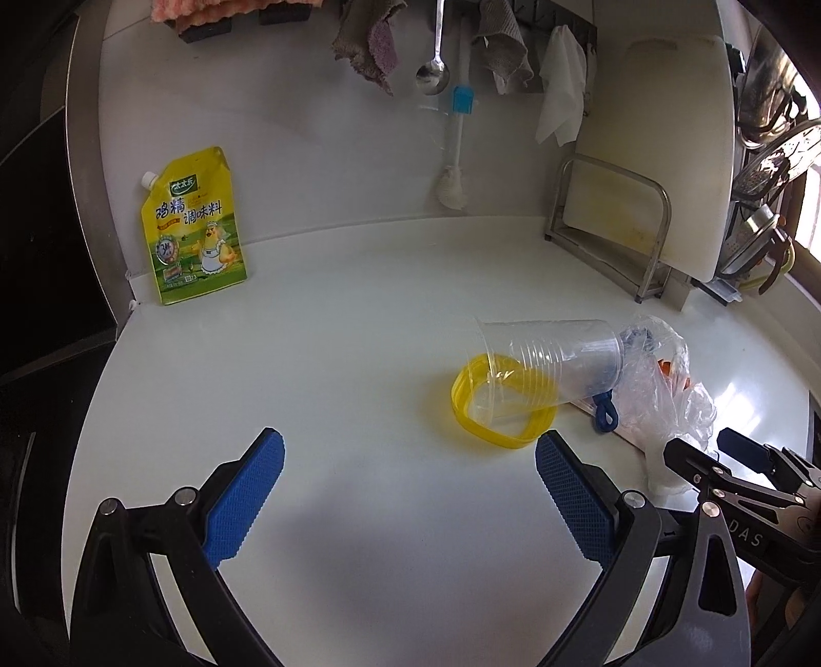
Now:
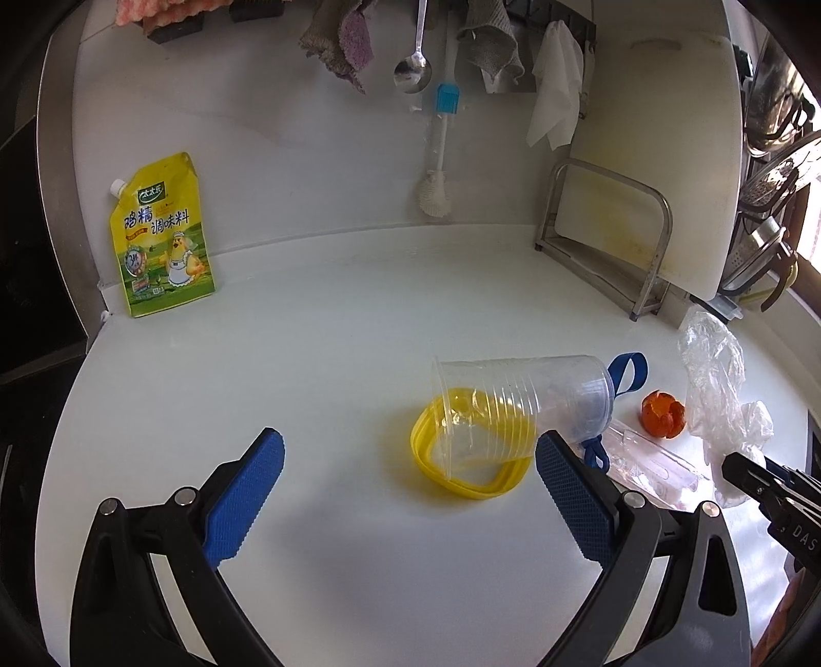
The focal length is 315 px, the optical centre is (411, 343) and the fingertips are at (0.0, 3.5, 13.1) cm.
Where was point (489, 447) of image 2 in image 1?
[523, 397]
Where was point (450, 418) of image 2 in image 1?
[490, 368]
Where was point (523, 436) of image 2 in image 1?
[550, 388]
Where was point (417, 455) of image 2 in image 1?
[457, 411]
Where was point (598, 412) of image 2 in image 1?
[611, 367]
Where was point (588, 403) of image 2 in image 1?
[602, 361]
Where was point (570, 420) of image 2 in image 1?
[585, 378]
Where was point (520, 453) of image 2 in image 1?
[547, 403]
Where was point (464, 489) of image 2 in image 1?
[501, 438]
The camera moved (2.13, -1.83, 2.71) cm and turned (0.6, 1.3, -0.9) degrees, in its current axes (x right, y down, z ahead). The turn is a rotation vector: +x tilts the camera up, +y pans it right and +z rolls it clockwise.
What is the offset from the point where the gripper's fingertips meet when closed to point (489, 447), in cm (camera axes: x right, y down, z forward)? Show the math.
Match in image 1: (523, 397)
Lens distortion: too large to triangulate
Depth ≈ 13.9 cm
Right of the camera ≈ 3.7 cm
Down from the camera ≈ 4.9 cm
Offset = (right, down, depth) - fingertips = (3.7, 4.9, 13.9) - (0.0, 3.5, 13.1) = (3.7, 1.4, 0.8) cm
If I closed now, would that point be between the fingertips? maybe
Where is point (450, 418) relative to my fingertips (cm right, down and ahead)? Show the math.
Match in image 1: (490, 368)
Lens distortion: small
With the camera's turn undone = (490, 368) rotated by (-0.6, -1.3, 0.9) degrees = (482, 372)
Shift in y = 372 - 418 = -46 px
Pixels from centre = 372 - 343 = 29 px
Depth = (focal length · move down - pixels from centre · move ahead) / shift = (315 · (-1.83) - 29 · 2.71) / (-46) = (-576.45 - 78.59) / (-46) = -655.04 / (-46) = 14.2 cm
Right of the camera = (x - centre x) · depth / focal length = (450 - 411) · 14.2 / 315 = 1.8 cm
Down from the camera = (y - centre y) · depth / focal length = (418 - 343) · 14.2 / 315 = 3.4 cm
Offset = (right, down, depth) - fingertips = (1.8, 3.4, 14.2) - (0.0, 3.5, 13.1) = (1.8, -0.1, 1.1) cm
If I closed now, would that point be between the fingertips? maybe
